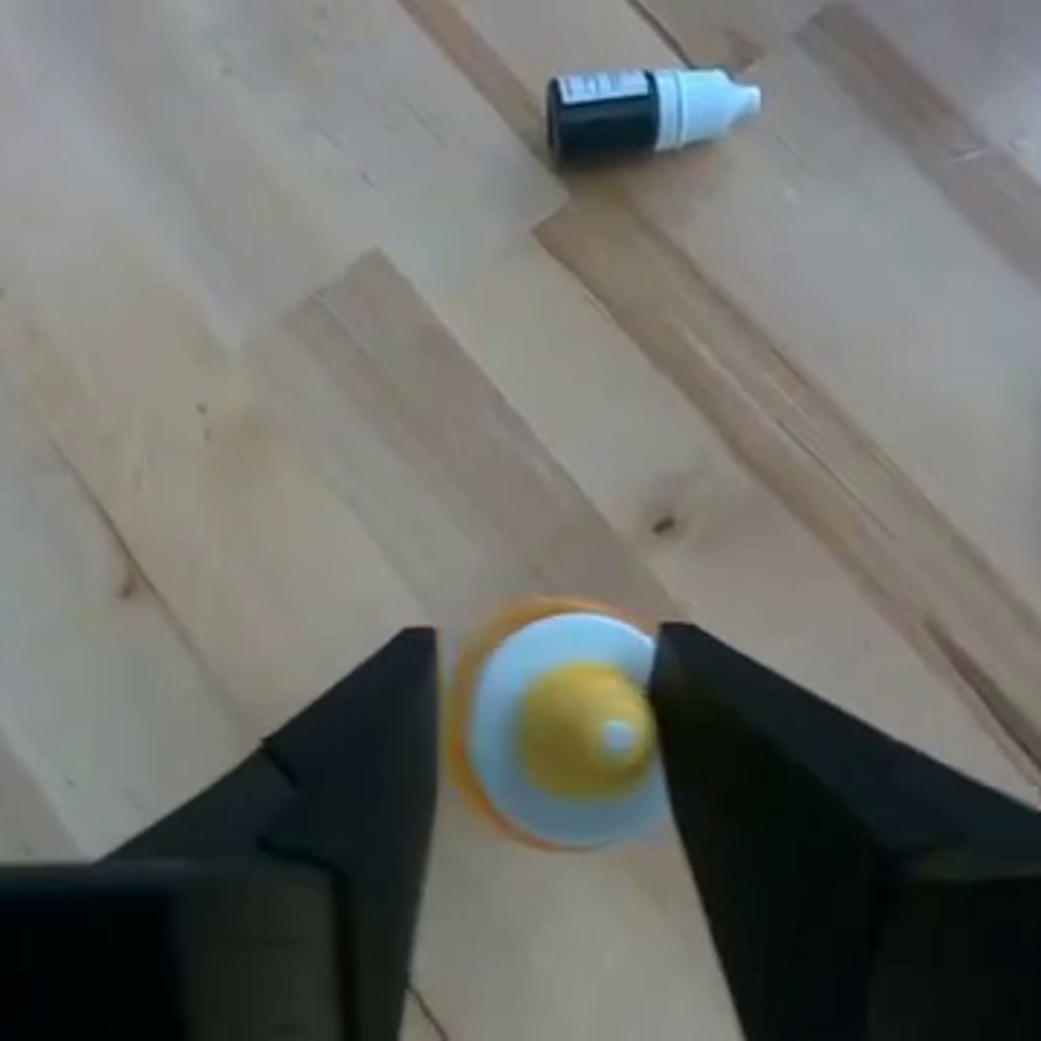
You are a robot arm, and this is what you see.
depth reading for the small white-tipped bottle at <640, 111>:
0.21 metres
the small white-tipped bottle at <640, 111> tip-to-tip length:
0.05 metres
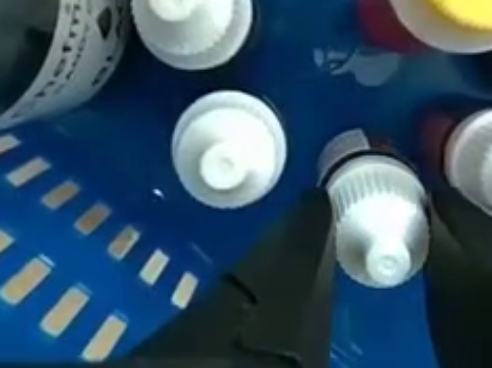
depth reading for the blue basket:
0.10 metres
